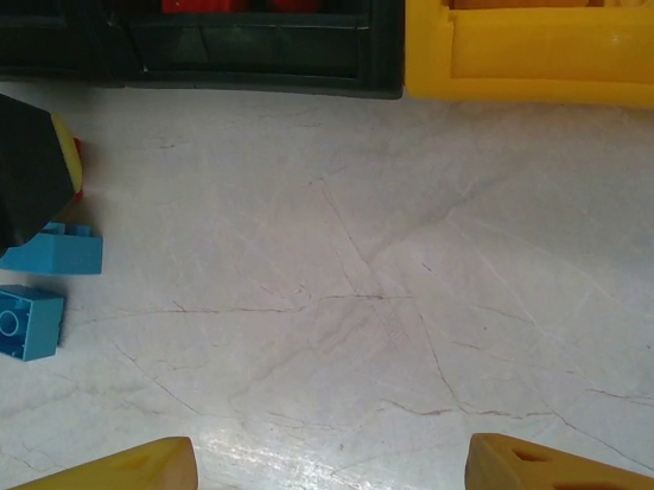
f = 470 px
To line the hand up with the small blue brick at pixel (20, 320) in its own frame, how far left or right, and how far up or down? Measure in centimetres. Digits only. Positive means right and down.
[-15.2, 4.5]
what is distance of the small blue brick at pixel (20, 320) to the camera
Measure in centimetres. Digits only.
23.0
